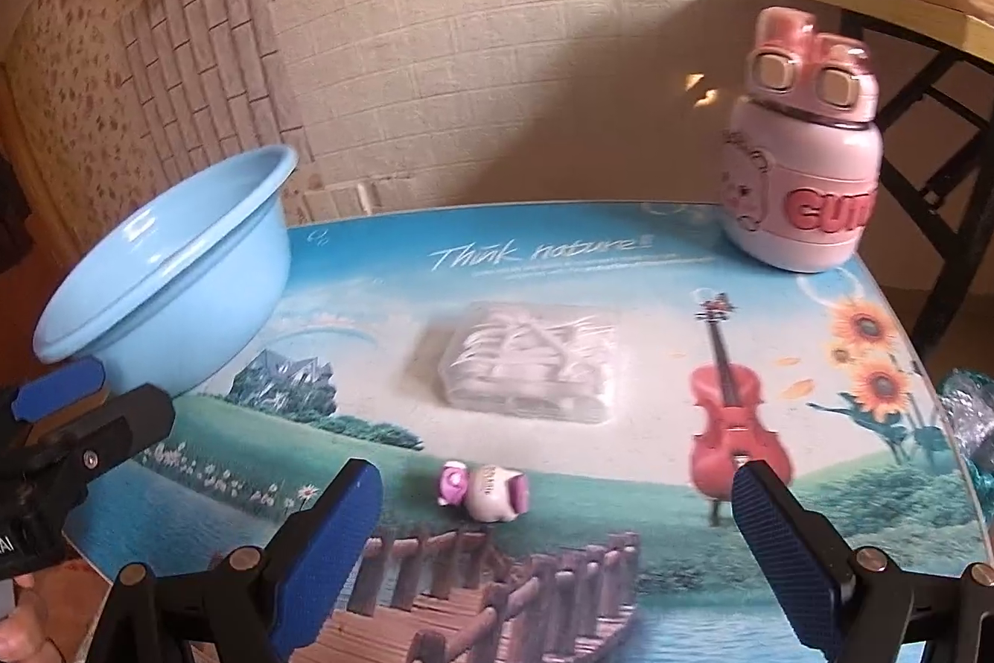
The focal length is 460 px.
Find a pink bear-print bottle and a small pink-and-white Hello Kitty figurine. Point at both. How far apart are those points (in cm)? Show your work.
Pink bear-print bottle: at (800, 163), depth ≈ 21.4 cm
Small pink-and-white Hello Kitty figurine: at (490, 492), depth ≈ 15.9 cm
Difference in the image plane ≈ 22.0 cm
Depth difference = 21.4 − 15.9 = 5.5 cm
Total distance = √(difference in the image plane² + depth difference²) = √(22.0² + 5.5²) = 22.7 cm
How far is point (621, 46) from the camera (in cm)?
66.7
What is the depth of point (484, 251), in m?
0.31
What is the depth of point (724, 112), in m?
0.72
